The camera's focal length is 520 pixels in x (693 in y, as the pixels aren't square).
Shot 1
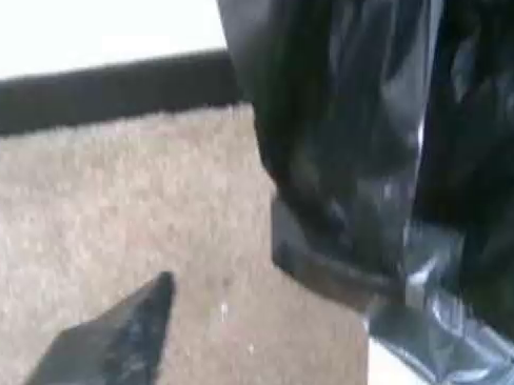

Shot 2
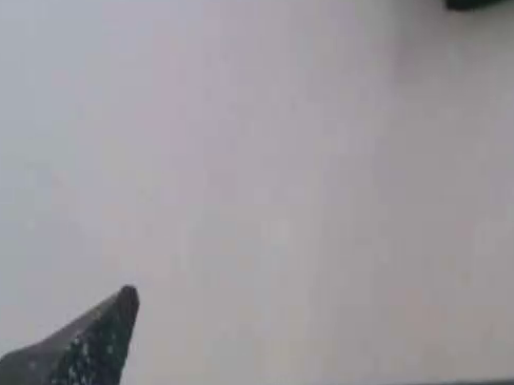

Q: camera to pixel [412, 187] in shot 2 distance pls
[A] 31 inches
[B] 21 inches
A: B
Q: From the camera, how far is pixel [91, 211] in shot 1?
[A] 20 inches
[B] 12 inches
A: A
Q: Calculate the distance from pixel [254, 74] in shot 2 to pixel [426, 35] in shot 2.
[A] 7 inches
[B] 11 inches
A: A
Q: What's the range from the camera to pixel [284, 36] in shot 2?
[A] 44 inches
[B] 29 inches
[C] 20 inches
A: C
